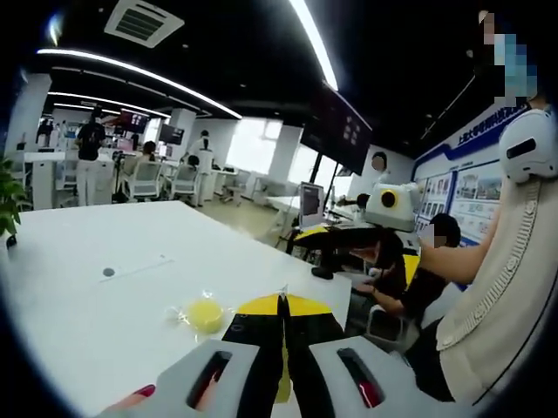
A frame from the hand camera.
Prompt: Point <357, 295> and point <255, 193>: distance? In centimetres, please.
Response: 463.3 centimetres

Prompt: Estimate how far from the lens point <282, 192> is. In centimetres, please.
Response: 507.9 centimetres

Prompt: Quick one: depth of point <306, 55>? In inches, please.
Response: 79.5 inches

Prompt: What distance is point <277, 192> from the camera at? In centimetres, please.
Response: 511.3 centimetres

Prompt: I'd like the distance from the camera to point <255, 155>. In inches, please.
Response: 216.1 inches

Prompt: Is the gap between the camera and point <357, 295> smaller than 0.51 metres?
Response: No

